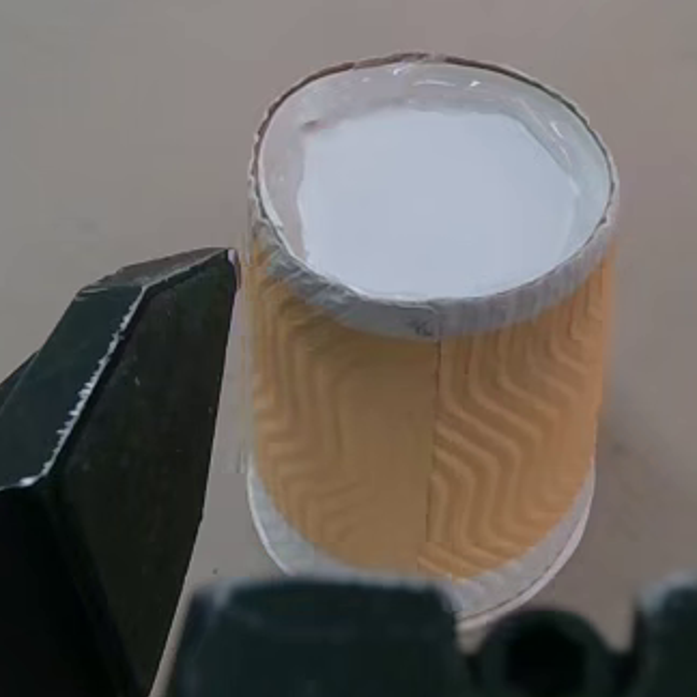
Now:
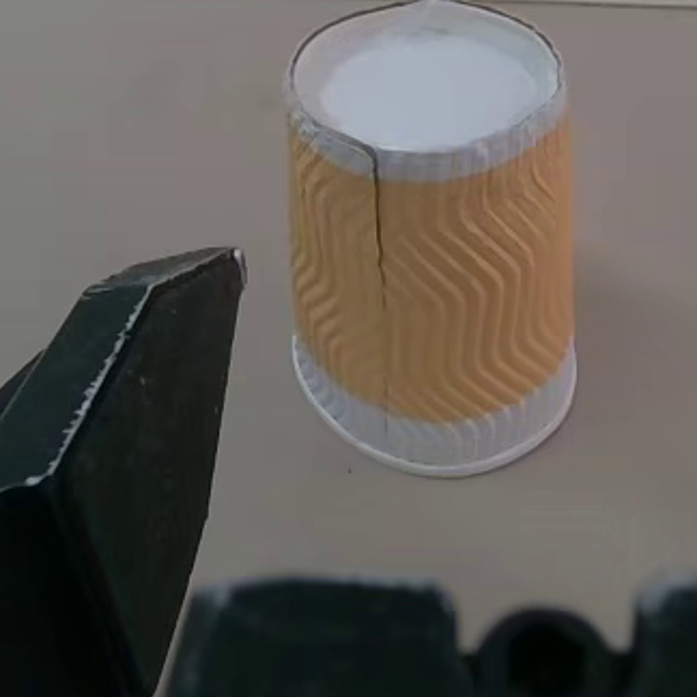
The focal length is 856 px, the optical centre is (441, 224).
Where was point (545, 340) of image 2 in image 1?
moved
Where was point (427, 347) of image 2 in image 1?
out of view
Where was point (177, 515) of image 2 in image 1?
on the gripper
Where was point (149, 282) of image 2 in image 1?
on the gripper
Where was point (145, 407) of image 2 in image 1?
on the gripper
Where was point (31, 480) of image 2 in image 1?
on the gripper
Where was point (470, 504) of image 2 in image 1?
out of view
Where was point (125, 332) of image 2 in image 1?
on the gripper
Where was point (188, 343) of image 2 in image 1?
on the gripper
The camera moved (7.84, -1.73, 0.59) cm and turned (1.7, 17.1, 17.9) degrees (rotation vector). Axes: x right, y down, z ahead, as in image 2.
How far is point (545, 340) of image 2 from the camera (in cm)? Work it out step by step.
Match in image 1: it moved, so can't triangulate
Estimated depth: about 18.3 cm
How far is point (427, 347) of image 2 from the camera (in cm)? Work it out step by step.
Match in image 1: out of view, so can't triangulate
Estimated depth: about 17.8 cm
